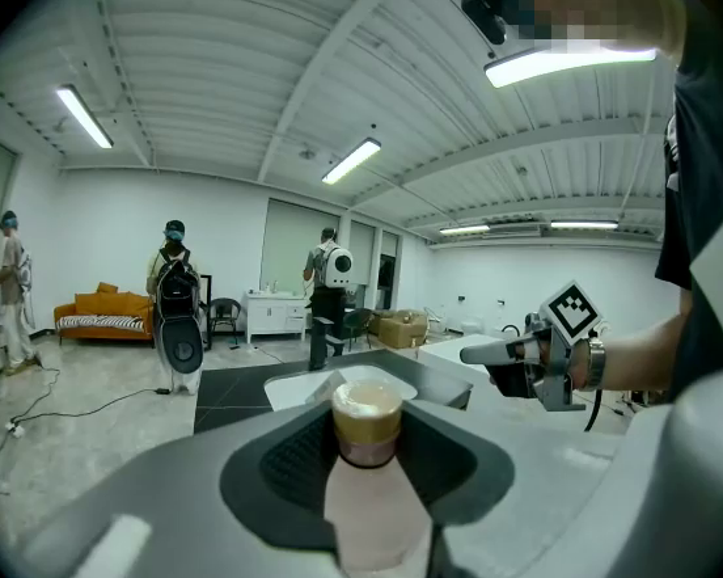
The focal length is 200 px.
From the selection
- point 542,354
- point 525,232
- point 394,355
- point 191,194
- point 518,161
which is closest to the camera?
point 542,354

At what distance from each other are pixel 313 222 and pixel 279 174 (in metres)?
1.118

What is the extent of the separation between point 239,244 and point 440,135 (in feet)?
10.898

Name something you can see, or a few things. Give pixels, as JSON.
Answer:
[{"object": "pale pink bottle", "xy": [370, 490]}]

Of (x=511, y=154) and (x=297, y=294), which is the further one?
(x=297, y=294)

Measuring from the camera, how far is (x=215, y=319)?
261.5 cm

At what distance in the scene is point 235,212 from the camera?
2955 mm

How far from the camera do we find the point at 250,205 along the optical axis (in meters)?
3.097

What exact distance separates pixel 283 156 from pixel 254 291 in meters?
2.170

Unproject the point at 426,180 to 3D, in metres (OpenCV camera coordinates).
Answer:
(1.026, -1.755, 2.892)

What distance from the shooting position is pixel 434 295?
18.254 ft

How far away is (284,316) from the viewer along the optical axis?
3.092m

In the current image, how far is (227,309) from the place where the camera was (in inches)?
110.40

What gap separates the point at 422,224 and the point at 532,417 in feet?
13.477

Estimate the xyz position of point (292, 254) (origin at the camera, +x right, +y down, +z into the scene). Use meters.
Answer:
(-1.313, -0.662, 3.664)

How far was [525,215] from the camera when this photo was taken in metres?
3.180

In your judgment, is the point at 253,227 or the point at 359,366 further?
the point at 253,227

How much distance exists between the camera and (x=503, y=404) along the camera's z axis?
1366 mm
